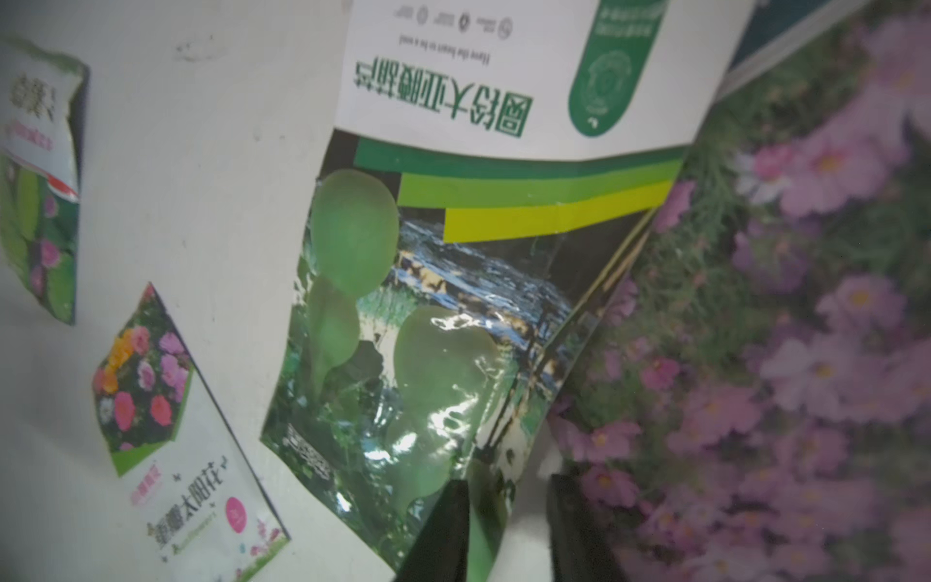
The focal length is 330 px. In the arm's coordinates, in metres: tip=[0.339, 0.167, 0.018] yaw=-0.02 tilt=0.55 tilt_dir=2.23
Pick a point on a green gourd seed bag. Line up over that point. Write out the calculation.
Green gourd seed bag: at (429, 302)
Where the gripper would land: (498, 482)
Offset right in the picture: about -0.023 m
Offset up in the picture: about 0.050 m
Picture right, in the arm's axes = (cos(yaw), sin(yaw)) = (cos(-0.02), sin(-0.02)) = (1.000, -0.020)
Picture up, in the arm's axes = (-sin(yaw), cos(yaw)) = (0.020, 1.000)
Move = offset right * picture right + offset up * picture up = -0.023 * (1.000, -0.020) + 0.050 * (0.020, 1.000) = (-0.022, 0.050) m
Target = tip + move = (0.339, 0.167) + (-0.022, 0.050) = (0.317, 0.217) m
Length of the move = sqrt((-0.022)^2 + 0.050^2) = 0.055 m
Already lined up (within 0.02 m)? 0.055 >= 0.02, so no
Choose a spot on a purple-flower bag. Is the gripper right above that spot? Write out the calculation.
Purple-flower bag: at (780, 302)
Where the gripper would land: (498, 482)
Offset right in the picture: about 0.064 m
Offset up in the picture: about 0.052 m
Picture right, in the arm's axes = (cos(yaw), sin(yaw)) = (cos(-0.02), sin(-0.02)) = (1.000, -0.020)
Picture up, in the arm's axes = (-sin(yaw), cos(yaw)) = (0.020, 1.000)
Move = offset right * picture right + offset up * picture up = 0.064 * (1.000, -0.020) + 0.052 * (0.020, 1.000) = (0.065, 0.051) m
Target = tip + move = (0.339, 0.167) + (0.065, 0.051) = (0.404, 0.218) m
Length of the move = sqrt(0.065^2 + 0.051^2) = 0.083 m
Lined up (within 0.02 m)? 0.083 >= 0.02, so no
